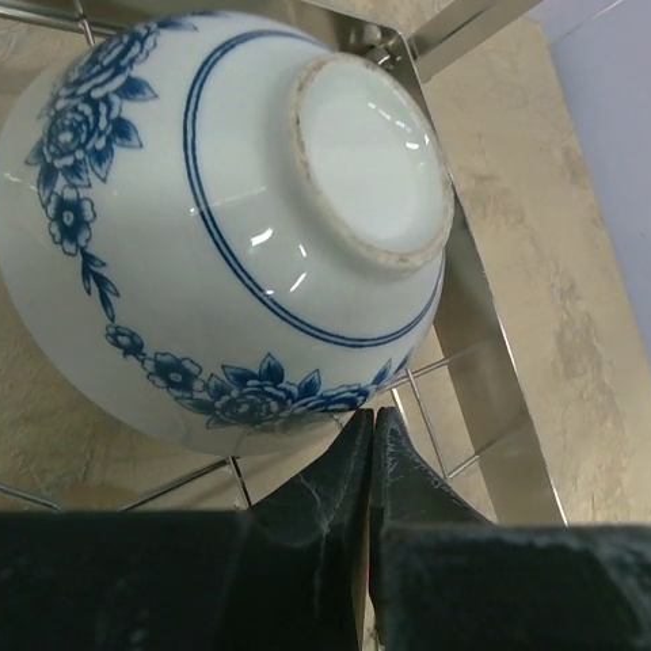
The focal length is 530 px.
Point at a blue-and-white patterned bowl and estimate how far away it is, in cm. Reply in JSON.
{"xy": [223, 217], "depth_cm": 9.5}
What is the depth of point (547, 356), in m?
0.374
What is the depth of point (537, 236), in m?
0.408
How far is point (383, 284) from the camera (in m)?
0.115
